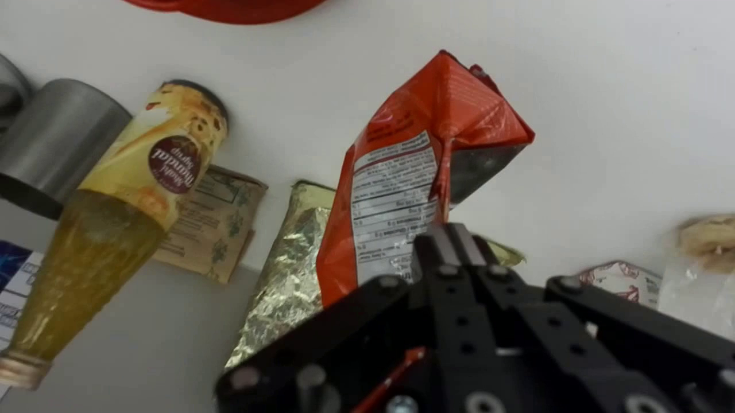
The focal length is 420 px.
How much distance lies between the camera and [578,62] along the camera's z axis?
0.914ft

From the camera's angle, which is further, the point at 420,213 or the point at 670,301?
the point at 670,301

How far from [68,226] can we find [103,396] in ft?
0.634

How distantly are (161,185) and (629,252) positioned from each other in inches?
17.97

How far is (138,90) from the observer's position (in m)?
0.436

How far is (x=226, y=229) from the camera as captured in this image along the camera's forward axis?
49.5 centimetres

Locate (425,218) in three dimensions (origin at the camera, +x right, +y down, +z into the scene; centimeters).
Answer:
(2.5, 0.5, 18.4)

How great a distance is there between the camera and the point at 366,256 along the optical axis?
0.194 meters

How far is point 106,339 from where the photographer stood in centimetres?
43.2

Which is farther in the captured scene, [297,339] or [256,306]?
[256,306]

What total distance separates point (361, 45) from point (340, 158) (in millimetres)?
144

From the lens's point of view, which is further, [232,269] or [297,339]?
[232,269]

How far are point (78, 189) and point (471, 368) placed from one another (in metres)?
0.364

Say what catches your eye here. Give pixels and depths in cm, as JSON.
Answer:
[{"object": "syrup bottle", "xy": [143, 178], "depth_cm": 34.7}]

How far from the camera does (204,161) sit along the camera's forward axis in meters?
0.396

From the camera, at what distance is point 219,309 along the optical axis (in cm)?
46.5

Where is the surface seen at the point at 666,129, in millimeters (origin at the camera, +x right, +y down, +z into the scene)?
(214, -56, 303)

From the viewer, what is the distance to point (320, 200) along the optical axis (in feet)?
1.565
